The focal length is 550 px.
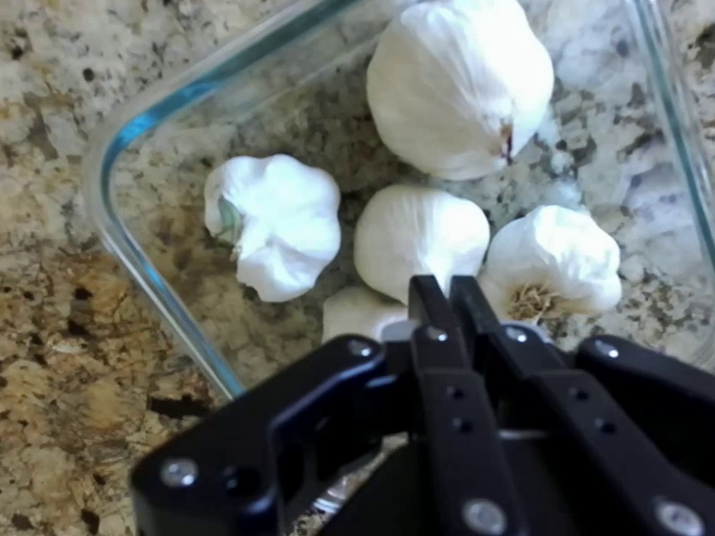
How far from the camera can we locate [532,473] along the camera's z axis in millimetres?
87

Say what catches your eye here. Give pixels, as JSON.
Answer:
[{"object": "small square clear glass bowl", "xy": [129, 129]}]

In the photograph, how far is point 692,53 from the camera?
0.204 m

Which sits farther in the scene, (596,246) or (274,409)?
(596,246)

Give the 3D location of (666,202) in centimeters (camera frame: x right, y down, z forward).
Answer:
(12.7, -2.7, 22.7)

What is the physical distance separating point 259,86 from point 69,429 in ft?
0.613

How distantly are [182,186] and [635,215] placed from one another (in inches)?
7.30

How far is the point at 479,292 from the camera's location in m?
0.155

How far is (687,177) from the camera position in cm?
22.3

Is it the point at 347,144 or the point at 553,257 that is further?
the point at 347,144

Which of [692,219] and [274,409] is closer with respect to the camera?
[274,409]

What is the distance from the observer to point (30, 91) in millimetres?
201

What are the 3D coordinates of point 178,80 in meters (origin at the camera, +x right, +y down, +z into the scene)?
(-0.066, -0.069, 0.201)

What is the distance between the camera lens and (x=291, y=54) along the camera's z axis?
0.199m

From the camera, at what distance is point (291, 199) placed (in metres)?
0.176

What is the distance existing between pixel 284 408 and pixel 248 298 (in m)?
0.142

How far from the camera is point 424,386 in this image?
0.099 metres

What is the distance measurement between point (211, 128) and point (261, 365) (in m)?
0.107
